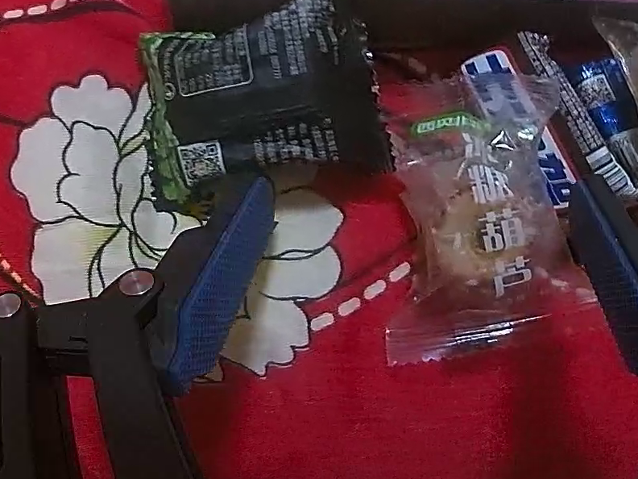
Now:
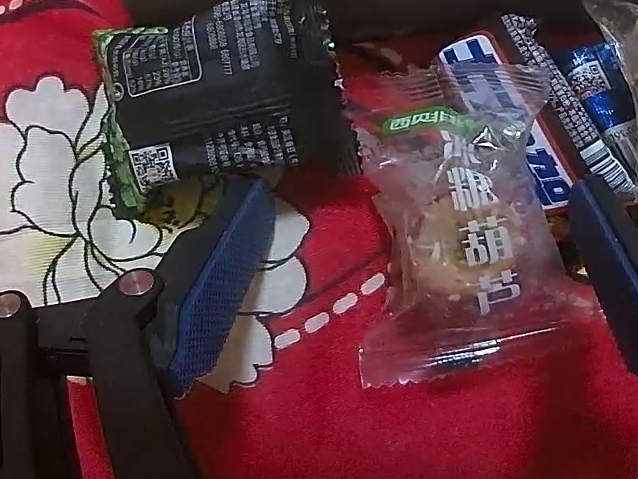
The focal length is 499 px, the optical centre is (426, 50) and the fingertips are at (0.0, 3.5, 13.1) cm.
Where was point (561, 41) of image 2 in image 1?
[572, 56]
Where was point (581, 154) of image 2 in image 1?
[586, 159]
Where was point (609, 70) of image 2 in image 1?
[614, 83]
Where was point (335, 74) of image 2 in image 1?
[372, 81]
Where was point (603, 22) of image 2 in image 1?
[610, 39]
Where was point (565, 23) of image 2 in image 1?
[576, 40]
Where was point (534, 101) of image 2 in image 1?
[545, 108]
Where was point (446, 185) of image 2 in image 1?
[467, 180]
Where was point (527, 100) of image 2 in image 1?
[539, 107]
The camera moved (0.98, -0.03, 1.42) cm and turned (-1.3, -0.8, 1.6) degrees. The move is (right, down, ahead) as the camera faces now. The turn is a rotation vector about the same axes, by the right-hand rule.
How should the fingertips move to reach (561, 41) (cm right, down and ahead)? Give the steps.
Match in image 1: (572, 56)
Lens distortion: small
With the camera's turn undone = (572, 56) rotated by (1.3, 0.8, -1.6) degrees = (580, 40)
Parallax in x = 580 − 561 = 19 px
Pixels from centre = 580 − 426 = 154 px
Depth = (focal length × move right − pixels from centre × move ahead) ÷ parallax = (499 × 0.98 − 154 × 1.42) ÷ 19 = (489.02 − 218.68) ÷ 19 = 270.34 ÷ 19 = 14.2 cm
Right of the camera ≈ 4.0 cm
Down from the camera ≈ -0.3 cm
From the fingertips = (right, down, depth) − fingertips = (4.0, -0.3, 14.2) − (0.0, 3.5, 13.1) = (4.0, -3.8, 1.1) cm
Would closing now pinch that exact spot? no
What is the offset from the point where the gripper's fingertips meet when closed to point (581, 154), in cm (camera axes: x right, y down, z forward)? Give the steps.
Match in image 1: (586, 159)
Lens distortion: too large to triangulate
Estimated depth ≈ 12.1 cm
Right of the camera ≈ 3.9 cm
Down from the camera ≈ 2.6 cm
From the fingertips = (right, down, depth) − fingertips = (3.9, 2.6, 12.1) − (0.0, 3.5, 13.1) = (3.9, -0.9, -1.0) cm
Would closing now pinch that exact spot? maybe
